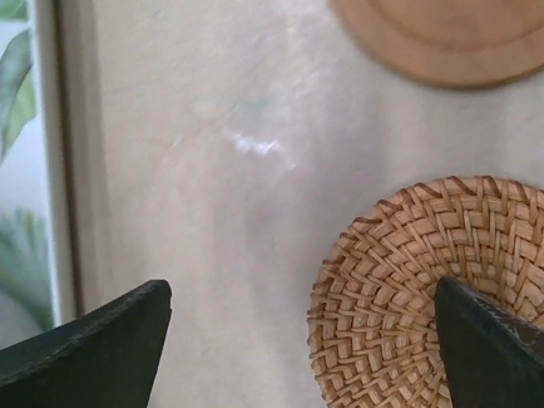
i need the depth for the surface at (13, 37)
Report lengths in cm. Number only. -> 20.6
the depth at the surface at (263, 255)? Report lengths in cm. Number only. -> 17.7
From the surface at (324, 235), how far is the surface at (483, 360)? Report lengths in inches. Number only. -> 3.0
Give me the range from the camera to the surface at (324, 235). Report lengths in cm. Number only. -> 16.6
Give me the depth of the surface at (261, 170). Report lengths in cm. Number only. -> 17.3
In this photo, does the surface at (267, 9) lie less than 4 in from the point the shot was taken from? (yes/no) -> no
